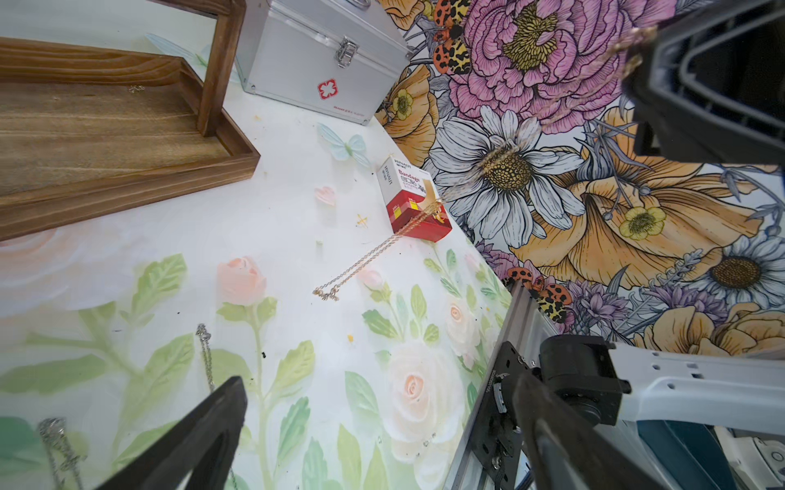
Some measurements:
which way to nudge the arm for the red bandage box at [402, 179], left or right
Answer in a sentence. To reach the red bandage box at [402, 179], the hand has to go right.
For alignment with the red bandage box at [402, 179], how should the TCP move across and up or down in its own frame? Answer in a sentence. The in-plane displacement from the gripper axis to the red bandage box at [402, 179] amounts to 3.1cm right and 4.4cm down.
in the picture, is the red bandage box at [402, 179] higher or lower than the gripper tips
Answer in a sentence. In the picture, the red bandage box at [402, 179] appears higher than the gripper tips.
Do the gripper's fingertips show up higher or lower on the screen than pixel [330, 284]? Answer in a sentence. In the photo, the gripper's fingertips appear lower than pixel [330, 284].
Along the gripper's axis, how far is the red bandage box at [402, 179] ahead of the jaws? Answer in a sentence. Measured along the approach axis, the fingertips are short of the red bandage box at [402, 179] by 40.6cm.
